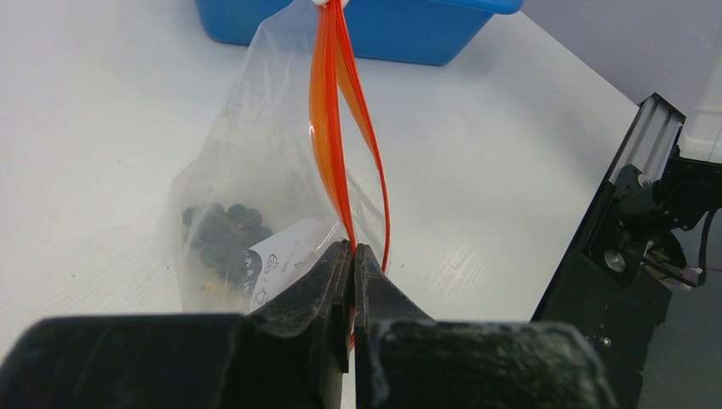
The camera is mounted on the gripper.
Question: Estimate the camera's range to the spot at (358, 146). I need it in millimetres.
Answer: Approximately 426mm.

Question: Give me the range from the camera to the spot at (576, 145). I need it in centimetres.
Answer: Approximately 53.9cm.

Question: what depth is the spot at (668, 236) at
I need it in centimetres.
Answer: Approximately 50.5cm.

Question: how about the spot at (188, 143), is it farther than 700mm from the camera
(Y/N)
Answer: N.

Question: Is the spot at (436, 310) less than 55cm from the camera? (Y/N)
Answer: Y.

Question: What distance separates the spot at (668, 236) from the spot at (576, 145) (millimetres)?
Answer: Approximately 174mm.

